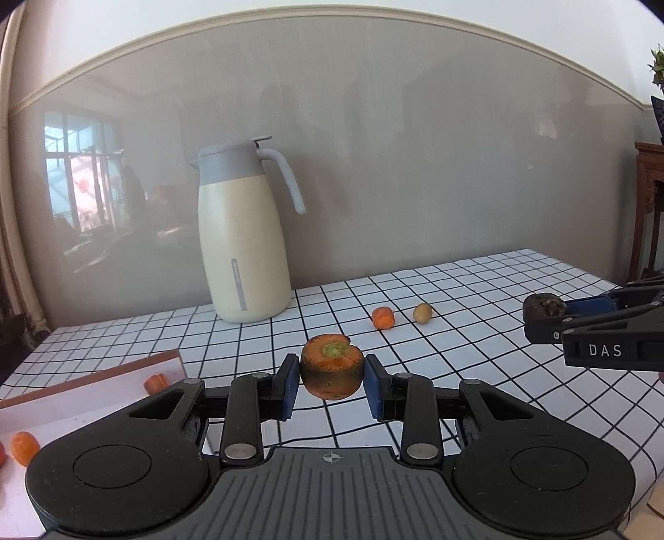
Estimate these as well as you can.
Point (x=490, y=357) vs point (x=328, y=277): is the first one farther from the camera?
no
Point (x=414, y=412) vs point (x=509, y=283): is the first one farther from the camera?
no
Point (x=562, y=359) vs point (x=483, y=39): is the first one farther from the camera?
no
For the log: distance between point (x=322, y=270) and point (x=562, y=359)?
around 45.0 cm
Checking: how far is point (x=322, y=270) from my camera right now?
around 60.6 cm
